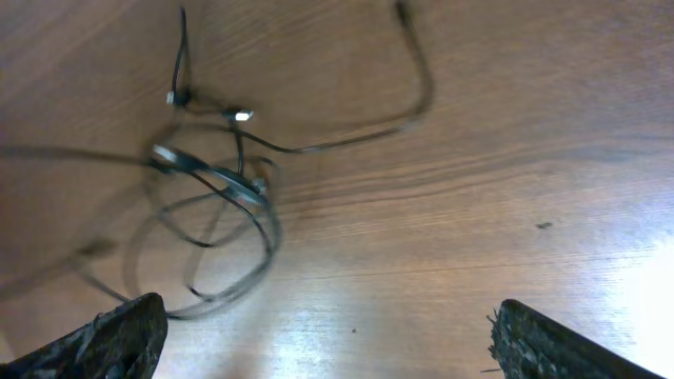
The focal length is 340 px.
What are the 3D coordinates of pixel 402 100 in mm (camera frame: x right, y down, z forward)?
(58, -74, 286)

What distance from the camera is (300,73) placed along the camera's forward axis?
0.317 metres

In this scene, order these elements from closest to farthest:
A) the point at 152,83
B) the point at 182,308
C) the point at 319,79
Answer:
the point at 319,79
the point at 152,83
the point at 182,308

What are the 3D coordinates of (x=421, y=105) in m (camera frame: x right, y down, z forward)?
(0.072, -0.068, 0.281)

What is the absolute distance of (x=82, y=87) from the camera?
1.477 ft

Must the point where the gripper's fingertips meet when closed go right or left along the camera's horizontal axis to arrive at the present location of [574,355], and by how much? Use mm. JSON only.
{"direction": "right", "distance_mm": 47}

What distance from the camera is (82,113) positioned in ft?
1.524

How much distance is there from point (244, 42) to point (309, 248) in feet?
0.719

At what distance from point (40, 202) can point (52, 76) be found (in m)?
0.233

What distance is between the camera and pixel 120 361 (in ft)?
0.252

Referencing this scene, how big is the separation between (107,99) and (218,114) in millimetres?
182

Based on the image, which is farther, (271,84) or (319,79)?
(271,84)

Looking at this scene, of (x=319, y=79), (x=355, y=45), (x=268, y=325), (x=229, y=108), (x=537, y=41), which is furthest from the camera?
(x=268, y=325)

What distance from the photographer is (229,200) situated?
39.5 cm

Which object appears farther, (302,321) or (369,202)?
(302,321)

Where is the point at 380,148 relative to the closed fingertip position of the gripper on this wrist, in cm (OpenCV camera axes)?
(4.2, -7.0, 21.0)

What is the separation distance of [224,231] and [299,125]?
16.9 centimetres

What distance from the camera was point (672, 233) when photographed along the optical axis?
0.235m

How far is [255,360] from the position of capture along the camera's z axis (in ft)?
1.491

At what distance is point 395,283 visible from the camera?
0.335 m

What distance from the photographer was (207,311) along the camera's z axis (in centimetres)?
46.7

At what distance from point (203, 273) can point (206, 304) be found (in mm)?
50

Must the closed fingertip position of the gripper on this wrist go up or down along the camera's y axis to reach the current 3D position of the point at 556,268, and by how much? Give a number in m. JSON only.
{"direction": "down", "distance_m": 0.030}

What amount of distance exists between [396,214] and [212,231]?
0.235 meters

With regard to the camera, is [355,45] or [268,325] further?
[268,325]

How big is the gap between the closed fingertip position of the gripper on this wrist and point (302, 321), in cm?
33.0

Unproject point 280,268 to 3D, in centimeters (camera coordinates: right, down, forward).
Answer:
(-6.1, 9.2, 39.1)
